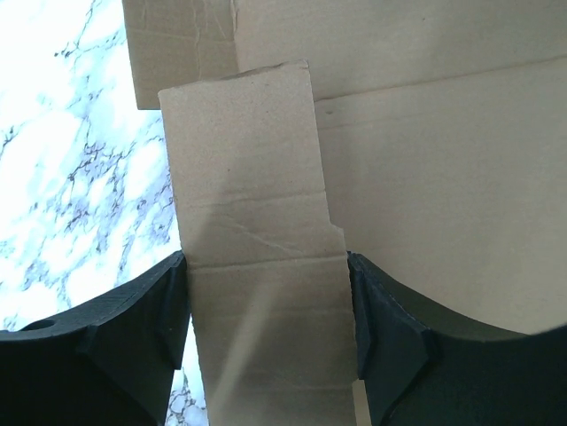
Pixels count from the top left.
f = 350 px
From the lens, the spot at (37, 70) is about twenty-five centimetres away.
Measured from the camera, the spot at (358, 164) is nineteen centimetres away.
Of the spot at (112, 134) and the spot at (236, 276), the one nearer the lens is the spot at (236, 276).
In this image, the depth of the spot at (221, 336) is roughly thirteen centimetres.
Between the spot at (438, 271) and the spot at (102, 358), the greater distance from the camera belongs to the spot at (438, 271).
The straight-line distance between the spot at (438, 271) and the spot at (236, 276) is eleven centimetres.
